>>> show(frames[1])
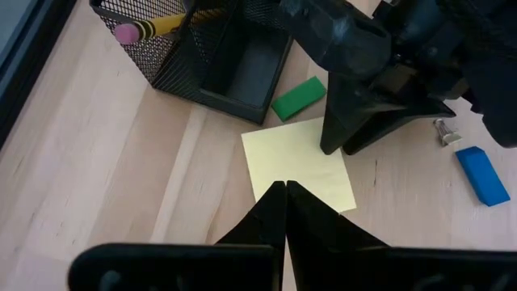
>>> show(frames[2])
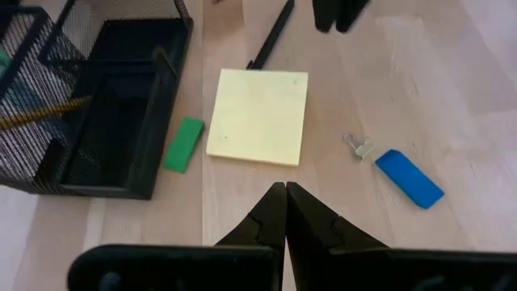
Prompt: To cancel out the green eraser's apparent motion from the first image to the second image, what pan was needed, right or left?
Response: left

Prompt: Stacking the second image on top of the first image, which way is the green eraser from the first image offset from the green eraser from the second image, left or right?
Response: right

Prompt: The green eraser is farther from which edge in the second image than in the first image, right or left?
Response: right

